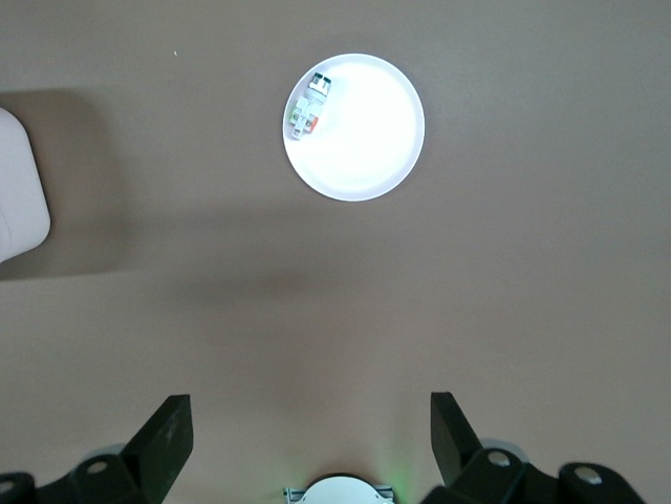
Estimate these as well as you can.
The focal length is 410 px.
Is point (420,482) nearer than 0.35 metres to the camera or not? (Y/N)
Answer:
N
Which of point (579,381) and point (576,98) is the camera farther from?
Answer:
point (579,381)
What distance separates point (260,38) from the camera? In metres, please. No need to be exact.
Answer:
0.52
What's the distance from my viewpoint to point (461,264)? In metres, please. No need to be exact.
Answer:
0.59
